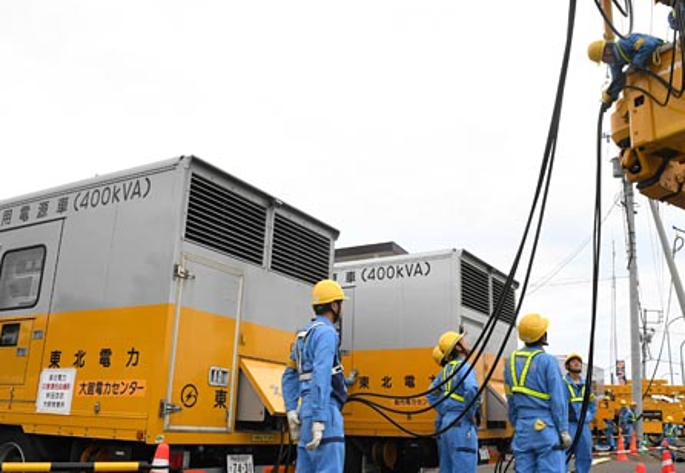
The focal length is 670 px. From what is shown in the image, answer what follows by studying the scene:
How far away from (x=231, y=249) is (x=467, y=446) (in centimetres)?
297

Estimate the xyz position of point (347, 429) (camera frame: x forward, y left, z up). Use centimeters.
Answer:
(896, -7, -260)

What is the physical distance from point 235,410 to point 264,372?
0.47 metres

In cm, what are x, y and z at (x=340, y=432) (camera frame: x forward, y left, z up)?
(495, 2, -146)

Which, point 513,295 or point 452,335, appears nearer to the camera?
point 452,335

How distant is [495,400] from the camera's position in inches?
349

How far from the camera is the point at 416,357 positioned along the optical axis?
8966 millimetres

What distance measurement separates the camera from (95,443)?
6136 mm

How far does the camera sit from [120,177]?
6605mm

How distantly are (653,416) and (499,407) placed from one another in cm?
1732

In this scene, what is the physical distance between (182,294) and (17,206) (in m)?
2.70

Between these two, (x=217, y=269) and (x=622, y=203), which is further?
(x=622, y=203)

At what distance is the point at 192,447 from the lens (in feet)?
19.8

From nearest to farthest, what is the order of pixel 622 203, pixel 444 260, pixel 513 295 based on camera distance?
pixel 444 260 < pixel 513 295 < pixel 622 203

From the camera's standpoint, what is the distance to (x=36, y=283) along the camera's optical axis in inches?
276

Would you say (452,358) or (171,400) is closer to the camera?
(171,400)

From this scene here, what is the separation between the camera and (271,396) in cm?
625

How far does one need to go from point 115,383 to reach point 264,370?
1.40 meters

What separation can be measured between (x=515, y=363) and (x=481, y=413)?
3169 mm

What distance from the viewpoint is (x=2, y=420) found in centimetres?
671

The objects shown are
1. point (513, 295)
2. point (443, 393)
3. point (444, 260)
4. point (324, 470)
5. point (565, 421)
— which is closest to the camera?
point (324, 470)

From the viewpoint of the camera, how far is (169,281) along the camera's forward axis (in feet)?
19.4

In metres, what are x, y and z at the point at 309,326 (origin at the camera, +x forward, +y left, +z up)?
(5.22, 0.25, -0.70)
